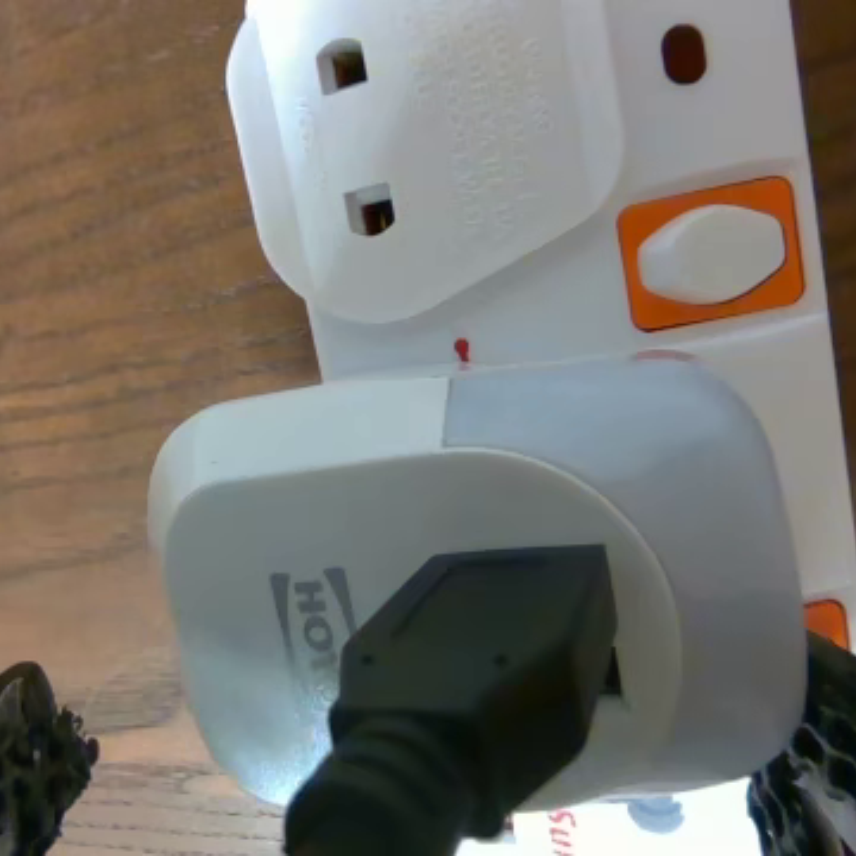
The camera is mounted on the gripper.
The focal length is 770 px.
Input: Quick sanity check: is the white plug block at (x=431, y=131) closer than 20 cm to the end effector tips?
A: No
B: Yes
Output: B
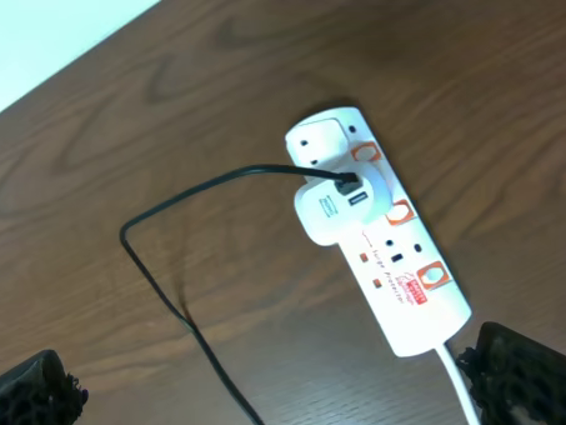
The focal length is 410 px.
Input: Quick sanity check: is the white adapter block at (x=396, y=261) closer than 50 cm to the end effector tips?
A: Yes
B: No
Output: A
